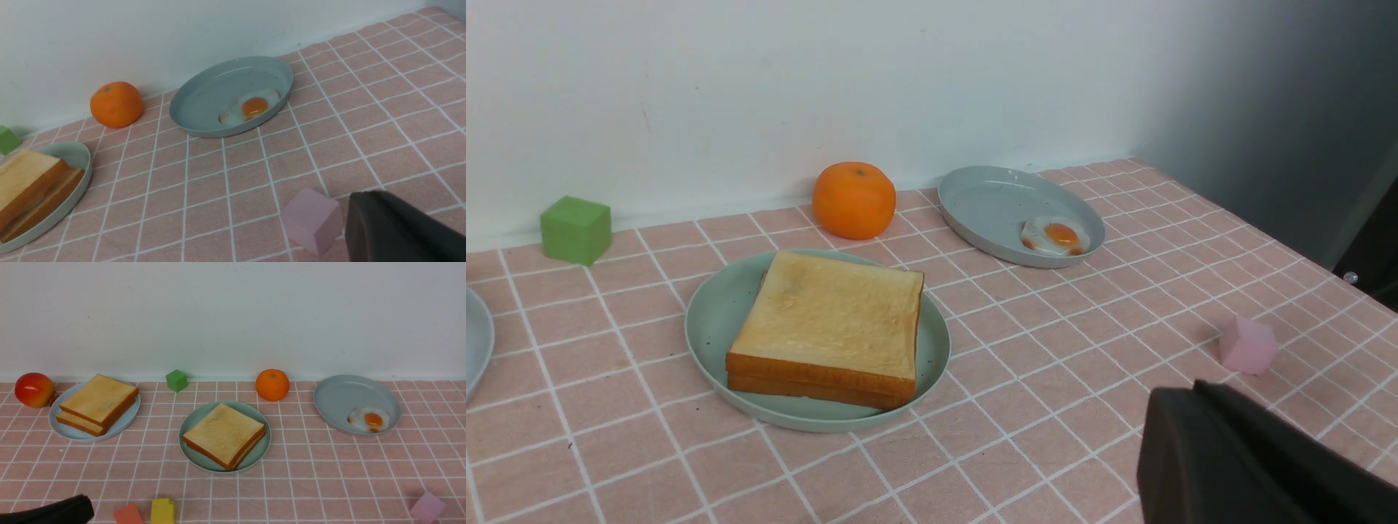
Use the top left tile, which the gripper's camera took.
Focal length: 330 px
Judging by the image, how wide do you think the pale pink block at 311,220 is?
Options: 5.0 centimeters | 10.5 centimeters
5.0 centimeters
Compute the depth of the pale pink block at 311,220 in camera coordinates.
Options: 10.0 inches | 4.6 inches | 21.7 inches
10.0 inches
